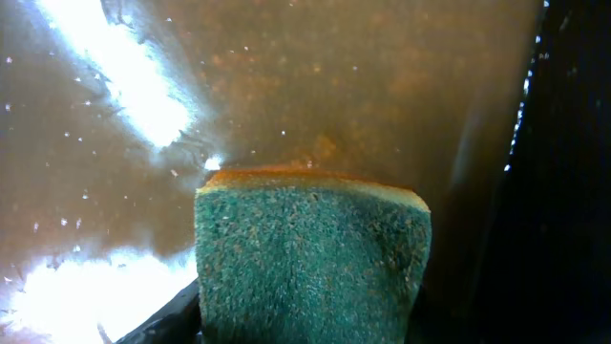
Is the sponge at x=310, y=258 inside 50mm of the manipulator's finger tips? Yep.
